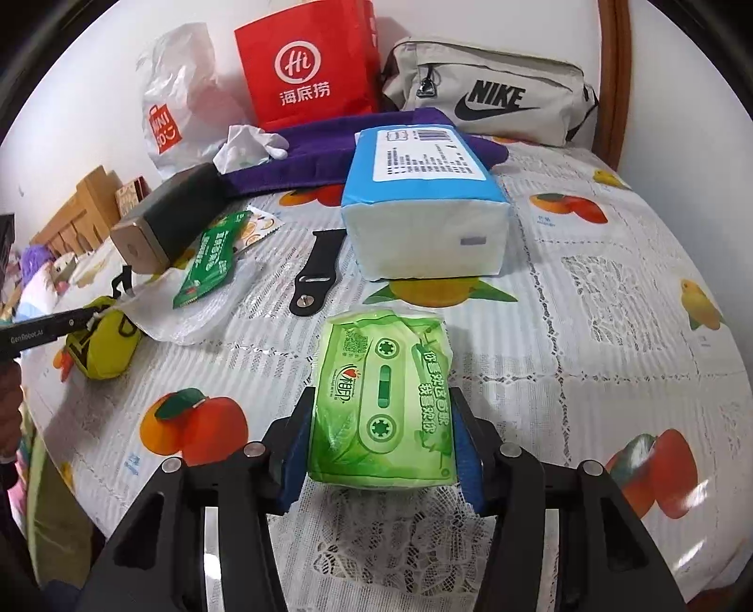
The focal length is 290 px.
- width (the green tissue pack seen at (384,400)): 4.9 centimetres
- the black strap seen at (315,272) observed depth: 18.9 centimetres
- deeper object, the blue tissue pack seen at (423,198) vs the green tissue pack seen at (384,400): The blue tissue pack
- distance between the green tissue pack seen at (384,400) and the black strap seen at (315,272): 11.7 centimetres
